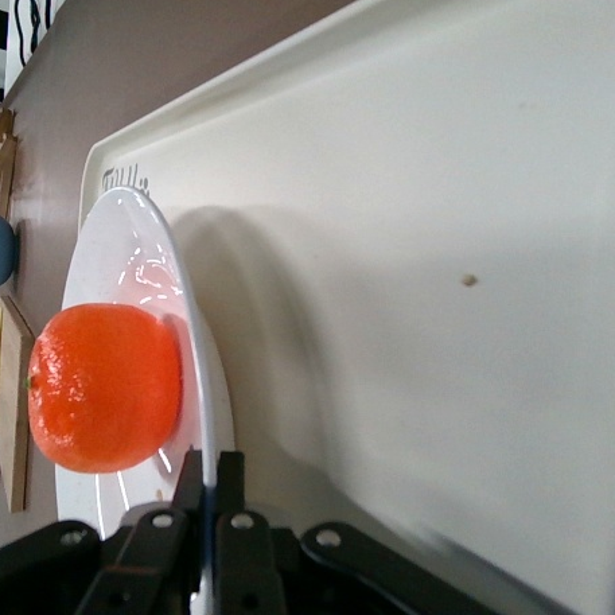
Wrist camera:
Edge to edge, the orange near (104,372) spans 6 cm.
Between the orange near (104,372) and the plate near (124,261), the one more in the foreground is the orange.
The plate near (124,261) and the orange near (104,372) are 8 cm apart.
